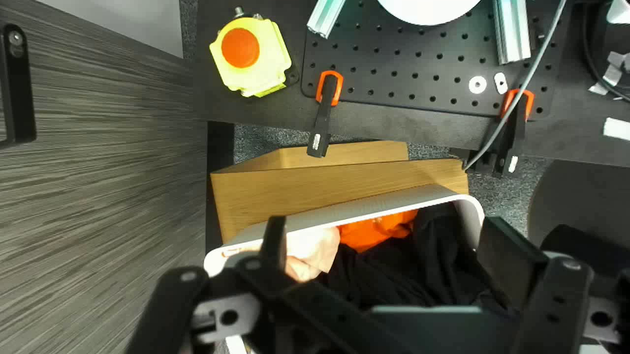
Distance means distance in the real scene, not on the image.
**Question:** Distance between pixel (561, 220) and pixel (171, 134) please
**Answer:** about 84.9 cm

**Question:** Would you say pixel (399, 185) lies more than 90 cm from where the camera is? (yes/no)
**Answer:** no

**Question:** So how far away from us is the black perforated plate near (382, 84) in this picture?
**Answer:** about 44.9 cm

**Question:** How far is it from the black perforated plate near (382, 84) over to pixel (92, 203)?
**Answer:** about 49.1 cm

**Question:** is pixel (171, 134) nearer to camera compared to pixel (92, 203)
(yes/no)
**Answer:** no

